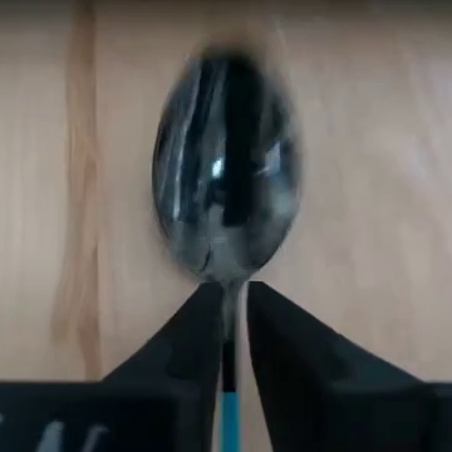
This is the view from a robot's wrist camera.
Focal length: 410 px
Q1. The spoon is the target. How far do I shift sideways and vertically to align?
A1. Approximately 0.2 centimeters to the left and 3.3 centimeters up.

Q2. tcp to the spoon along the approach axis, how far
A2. Still 0.6 centimeters.

